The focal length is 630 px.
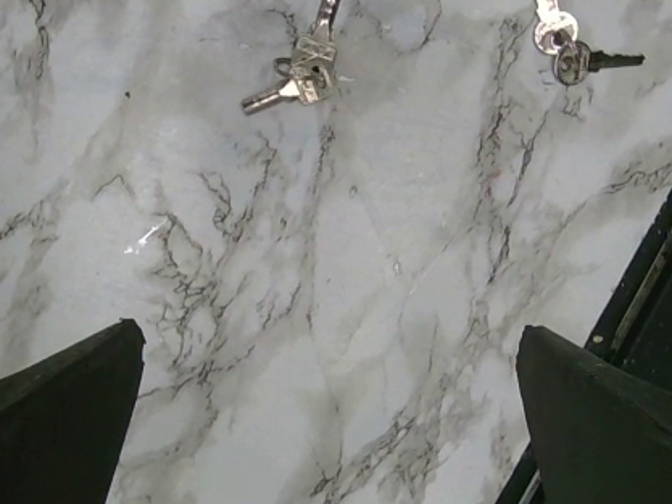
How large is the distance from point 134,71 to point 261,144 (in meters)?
0.062

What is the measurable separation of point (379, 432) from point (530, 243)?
0.128 meters

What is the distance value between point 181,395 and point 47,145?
0.134m

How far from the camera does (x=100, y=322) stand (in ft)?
0.995

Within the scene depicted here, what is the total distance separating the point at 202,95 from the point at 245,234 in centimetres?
6.5

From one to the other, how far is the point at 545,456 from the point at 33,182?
245mm

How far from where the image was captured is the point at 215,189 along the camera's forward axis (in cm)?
29.1

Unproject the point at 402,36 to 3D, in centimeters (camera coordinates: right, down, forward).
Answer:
(2.9, -9.5, 28.0)

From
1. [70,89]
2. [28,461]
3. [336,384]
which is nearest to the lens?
[28,461]

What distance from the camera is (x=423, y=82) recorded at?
286 mm

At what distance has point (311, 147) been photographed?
29.0cm

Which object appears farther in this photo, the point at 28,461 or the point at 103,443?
the point at 103,443

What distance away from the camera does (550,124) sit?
0.298m

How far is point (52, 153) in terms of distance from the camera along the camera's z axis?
279mm

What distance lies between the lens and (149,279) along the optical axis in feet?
0.984

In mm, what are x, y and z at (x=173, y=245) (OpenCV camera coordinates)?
(-76, -3, 296)

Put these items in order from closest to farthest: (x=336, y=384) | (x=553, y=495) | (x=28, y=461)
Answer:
1. (x=28, y=461)
2. (x=553, y=495)
3. (x=336, y=384)

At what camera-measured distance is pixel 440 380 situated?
0.332 m

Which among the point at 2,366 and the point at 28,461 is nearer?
the point at 28,461

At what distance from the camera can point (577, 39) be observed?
0.287 meters

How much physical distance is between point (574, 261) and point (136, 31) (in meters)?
0.234

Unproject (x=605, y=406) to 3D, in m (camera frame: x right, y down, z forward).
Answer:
(0.043, 0.025, 0.099)

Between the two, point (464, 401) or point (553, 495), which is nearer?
point (553, 495)
